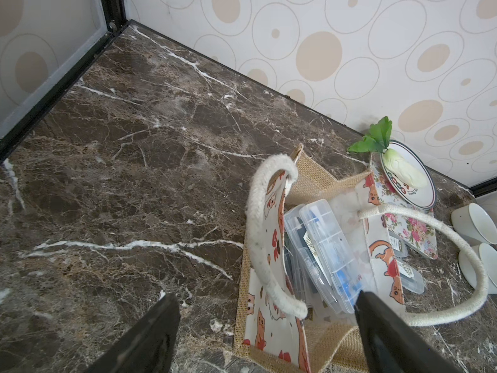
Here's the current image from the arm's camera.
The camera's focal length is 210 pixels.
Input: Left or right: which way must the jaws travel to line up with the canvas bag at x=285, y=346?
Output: I'd say right.
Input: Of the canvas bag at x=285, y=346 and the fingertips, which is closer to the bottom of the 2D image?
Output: The canvas bag at x=285, y=346 is closer to the bottom edge than the fingertips.
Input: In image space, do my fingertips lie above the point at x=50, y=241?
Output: No.
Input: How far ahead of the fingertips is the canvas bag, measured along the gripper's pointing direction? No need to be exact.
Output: 45 millimetres or so.
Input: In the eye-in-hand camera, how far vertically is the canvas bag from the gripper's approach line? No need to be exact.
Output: That's 118 millimetres down, gripper frame.
